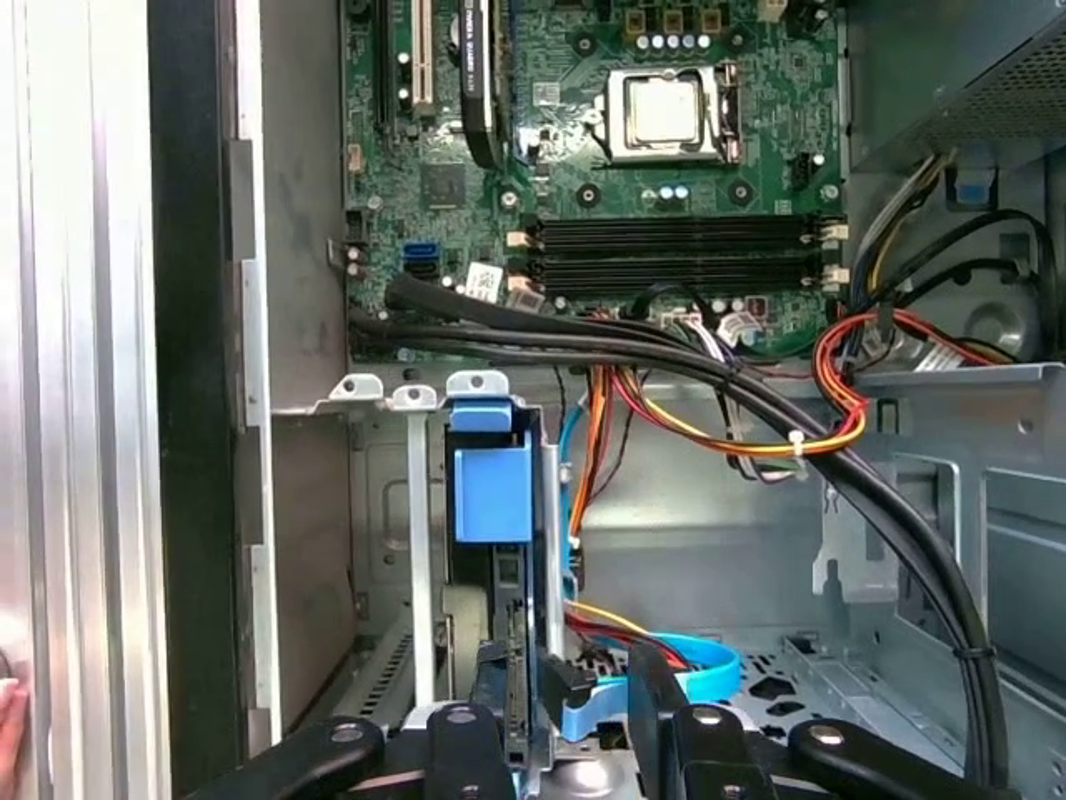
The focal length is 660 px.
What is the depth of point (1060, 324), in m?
0.32
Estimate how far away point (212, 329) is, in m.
0.17
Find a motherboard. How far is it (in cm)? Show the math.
Location: (557, 157)
Edge pixels: (345, 177), (840, 177)
Size in the image = 840 - 345 = 495 px
Physical size: about 24.5 cm
Distance from the camera = focal length * physical size / size in the image = 660 * 24.5 / 495 = 32.7 cm
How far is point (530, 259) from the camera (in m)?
0.31
